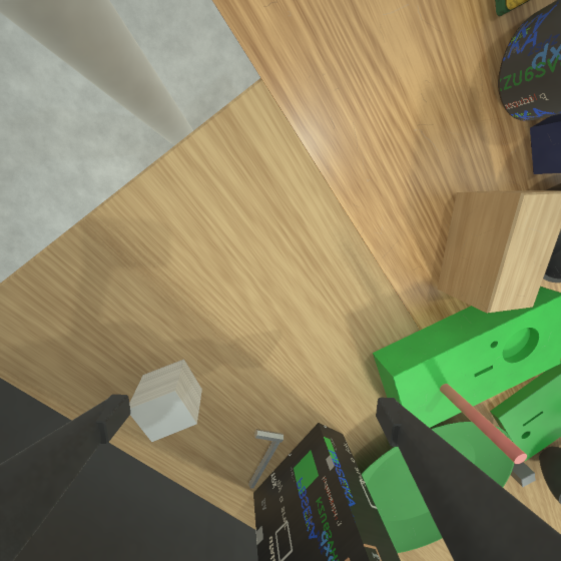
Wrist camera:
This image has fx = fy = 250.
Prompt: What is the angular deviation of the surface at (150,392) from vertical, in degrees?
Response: About 0°

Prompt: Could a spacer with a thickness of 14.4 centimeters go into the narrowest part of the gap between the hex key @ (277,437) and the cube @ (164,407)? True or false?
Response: False

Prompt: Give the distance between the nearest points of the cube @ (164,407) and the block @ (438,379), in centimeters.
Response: About 16.6 centimeters

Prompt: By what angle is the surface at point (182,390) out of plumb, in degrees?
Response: About 0°

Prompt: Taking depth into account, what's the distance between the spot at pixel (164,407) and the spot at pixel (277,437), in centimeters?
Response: About 13.0 centimeters

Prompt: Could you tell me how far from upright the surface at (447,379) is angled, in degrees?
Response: About 89°

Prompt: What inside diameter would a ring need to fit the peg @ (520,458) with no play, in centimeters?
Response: About 1.0 centimeters

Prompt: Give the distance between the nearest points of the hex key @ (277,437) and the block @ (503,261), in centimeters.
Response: About 21.1 centimeters

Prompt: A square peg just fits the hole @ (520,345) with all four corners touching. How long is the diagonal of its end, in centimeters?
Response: About 3.9 centimeters

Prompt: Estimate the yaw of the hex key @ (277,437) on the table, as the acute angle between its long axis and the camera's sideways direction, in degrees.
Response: About 65°

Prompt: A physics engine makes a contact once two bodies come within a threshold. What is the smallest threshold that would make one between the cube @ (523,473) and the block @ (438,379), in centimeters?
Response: About 22.2 centimeters

